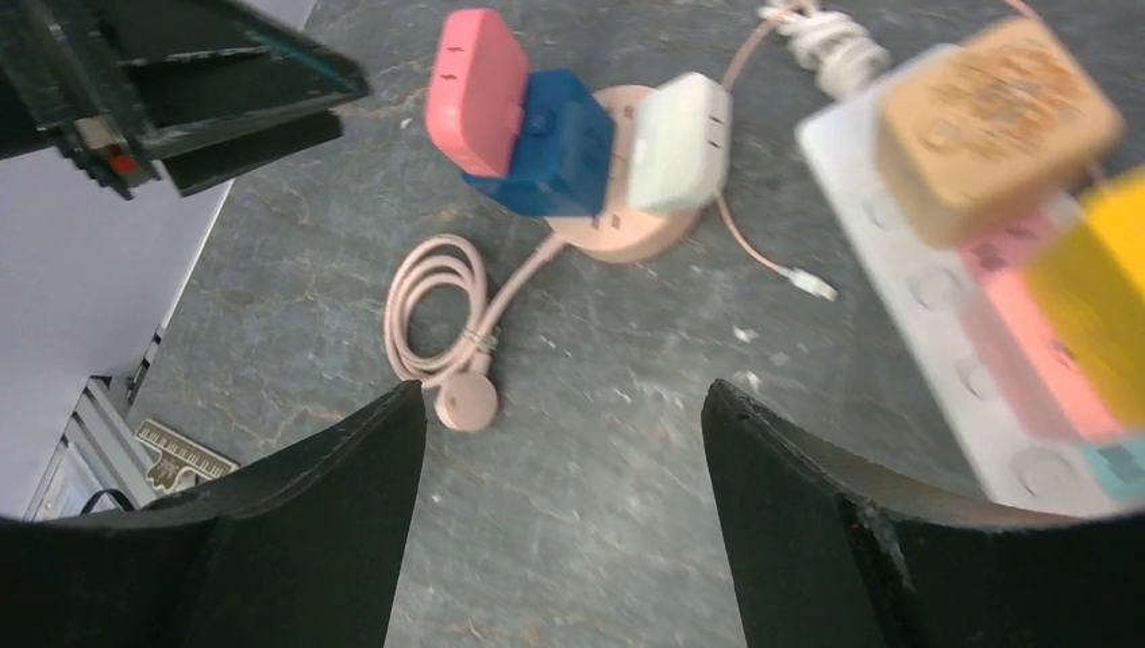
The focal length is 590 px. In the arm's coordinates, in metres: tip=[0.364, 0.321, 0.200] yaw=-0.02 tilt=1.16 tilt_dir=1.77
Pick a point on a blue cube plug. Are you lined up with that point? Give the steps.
Blue cube plug: pixel (554, 185)
Spot straight below the gripper: (722, 424)
Offset right in the image ≈ -0.059 m
Offset up in the image ≈ 0.115 m
Image right, in the arm's axes = (cos(yaw), sin(yaw)) = (cos(-0.02), sin(-0.02)) = (1.000, -0.020)
Image up, in the arm's axes = (-sin(yaw), cos(yaw)) = (0.020, 1.000)
Move = offset right × image right + offset up × image up = -0.059 × (1.000, -0.020) + 0.115 × (0.020, 1.000) = (-0.057, 0.116) m
Goal = tip + move = (0.364, 0.321) + (-0.057, 0.116) = (0.307, 0.437) m
Length of the move = √((-0.057)² + 0.116²) = 0.129 m
Lined up (within 0.02 m)? 0.129 ≥ 0.02, so no
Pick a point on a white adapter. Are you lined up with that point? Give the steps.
White adapter: pixel (681, 142)
Spot straight below the gripper: (722, 424)
Offset right in the image ≈ 0.001 m
Offset up in the image ≈ 0.132 m
Image right, in the arm's axes = (cos(yaw), sin(yaw)) = (cos(-0.02), sin(-0.02)) = (1.000, -0.020)
Image up, in the arm's axes = (-sin(yaw), cos(yaw)) = (0.020, 1.000)
Move = offset right × image right + offset up × image up = 0.001 × (1.000, -0.020) + 0.132 × (0.020, 1.000) = (0.004, 0.132) m
Goal = tip + move = (0.364, 0.321) + (0.004, 0.132) = (0.368, 0.453) m
Length of the move = √(0.004² + 0.132²) = 0.132 m
Lined up (within 0.02 m)? 0.132 ≥ 0.02, so no
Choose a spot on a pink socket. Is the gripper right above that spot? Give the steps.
Pink socket: pixel (478, 81)
Spot straight below the gripper: (722, 424)
Offset right in the image ≈ -0.067 m
Offset up in the image ≈ 0.142 m
Image right, in the arm's axes = (cos(yaw), sin(yaw)) = (cos(-0.02), sin(-0.02)) = (1.000, -0.020)
Image up, in the arm's axes = (-sin(yaw), cos(yaw)) = (0.020, 1.000)
Move = offset right × image right + offset up × image up = -0.067 × (1.000, -0.020) + 0.142 × (0.020, 1.000) = (-0.064, 0.143) m
Goal = tip + move = (0.364, 0.321) + (-0.064, 0.143) = (0.300, 0.464) m
Length of the move = √((-0.064)² + 0.143²) = 0.157 m
Lined up (within 0.02 m)? 0.157 ≥ 0.02, so no
